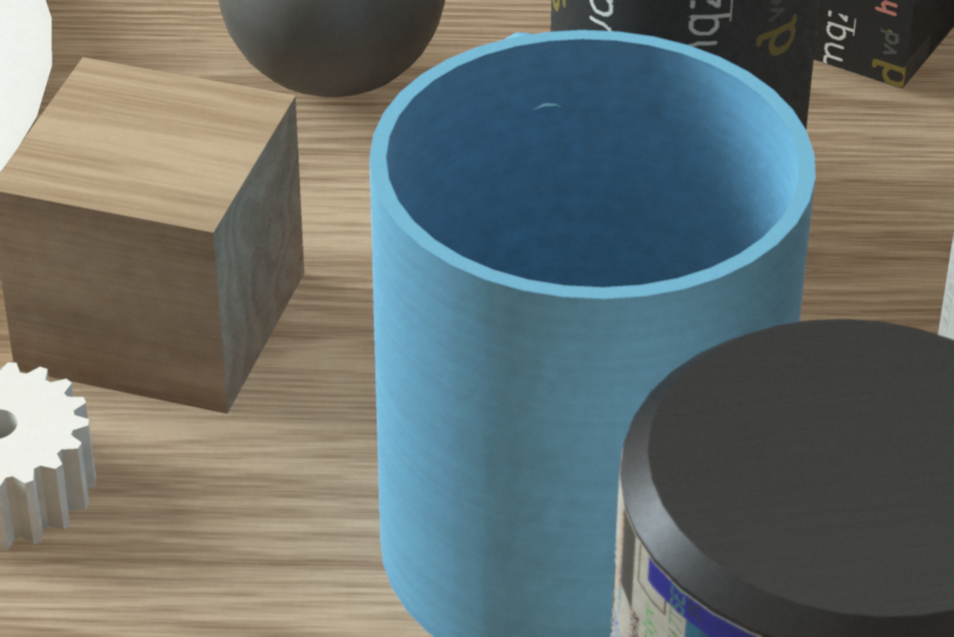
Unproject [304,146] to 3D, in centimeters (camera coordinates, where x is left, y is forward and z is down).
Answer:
(4.2, 64.7, -4.2)

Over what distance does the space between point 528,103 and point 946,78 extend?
0.19m

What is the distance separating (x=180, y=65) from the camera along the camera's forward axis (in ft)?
2.21

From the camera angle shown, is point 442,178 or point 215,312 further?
point 215,312

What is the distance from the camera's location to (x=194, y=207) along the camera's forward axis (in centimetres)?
54.7

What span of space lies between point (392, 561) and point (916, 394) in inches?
5.79

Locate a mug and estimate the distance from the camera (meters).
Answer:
[547,361], 0.461 meters

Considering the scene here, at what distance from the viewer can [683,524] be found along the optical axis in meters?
0.39

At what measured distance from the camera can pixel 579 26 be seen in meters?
0.56

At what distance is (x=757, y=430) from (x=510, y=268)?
143 millimetres

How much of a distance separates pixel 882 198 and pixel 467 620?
0.18 meters

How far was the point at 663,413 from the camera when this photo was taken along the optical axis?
0.41 meters

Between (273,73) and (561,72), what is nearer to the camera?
(561,72)

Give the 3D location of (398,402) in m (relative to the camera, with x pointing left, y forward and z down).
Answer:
(0.015, 0.494, 0.016)

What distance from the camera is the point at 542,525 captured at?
48.7cm

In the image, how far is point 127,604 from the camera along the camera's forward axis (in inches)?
20.85

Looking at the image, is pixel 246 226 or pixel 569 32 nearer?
pixel 569 32

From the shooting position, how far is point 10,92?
0.64 metres
